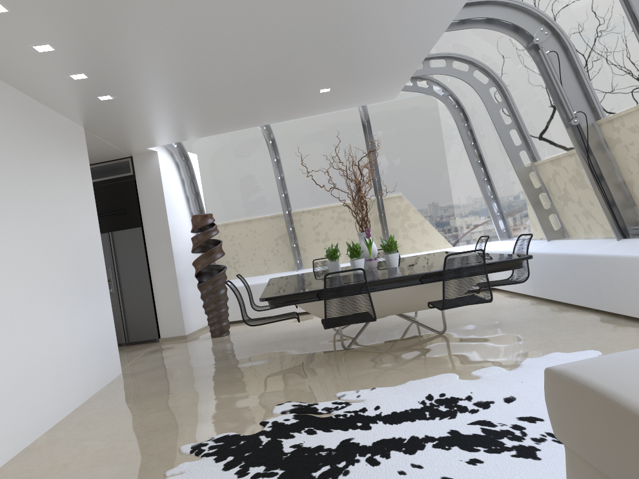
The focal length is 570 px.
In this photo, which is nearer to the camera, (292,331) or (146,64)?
(146,64)

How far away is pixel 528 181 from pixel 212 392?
186 inches

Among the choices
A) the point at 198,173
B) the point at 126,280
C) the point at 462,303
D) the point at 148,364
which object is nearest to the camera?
the point at 462,303

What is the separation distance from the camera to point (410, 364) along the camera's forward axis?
16.2 ft

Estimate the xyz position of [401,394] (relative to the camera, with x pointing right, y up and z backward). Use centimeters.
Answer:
(58, -110, -406)

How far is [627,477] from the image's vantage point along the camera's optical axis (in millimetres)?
955

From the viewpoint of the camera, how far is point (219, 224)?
9.79 meters

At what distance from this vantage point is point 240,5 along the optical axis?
402 cm

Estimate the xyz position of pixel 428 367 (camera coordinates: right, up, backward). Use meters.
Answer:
(0.90, -1.07, -4.74)

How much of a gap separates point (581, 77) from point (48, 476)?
5607 millimetres

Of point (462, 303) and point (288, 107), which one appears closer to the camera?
point (462, 303)

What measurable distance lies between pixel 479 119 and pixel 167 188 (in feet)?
15.8

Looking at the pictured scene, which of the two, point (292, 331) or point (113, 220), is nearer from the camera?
point (292, 331)

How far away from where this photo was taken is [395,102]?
8.71 m

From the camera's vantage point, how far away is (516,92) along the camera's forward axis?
700cm

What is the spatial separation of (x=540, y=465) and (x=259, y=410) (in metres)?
2.21

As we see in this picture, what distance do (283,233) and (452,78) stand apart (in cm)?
369

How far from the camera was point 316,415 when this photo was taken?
3920mm

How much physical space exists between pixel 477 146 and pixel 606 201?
3.34 metres

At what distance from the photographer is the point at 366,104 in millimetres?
7730

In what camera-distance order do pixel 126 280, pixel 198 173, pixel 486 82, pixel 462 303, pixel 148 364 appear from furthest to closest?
1. pixel 198 173
2. pixel 126 280
3. pixel 486 82
4. pixel 148 364
5. pixel 462 303

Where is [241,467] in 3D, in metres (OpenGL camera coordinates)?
(-0.43, -1.26, -3.15)

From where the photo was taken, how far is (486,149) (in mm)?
8627
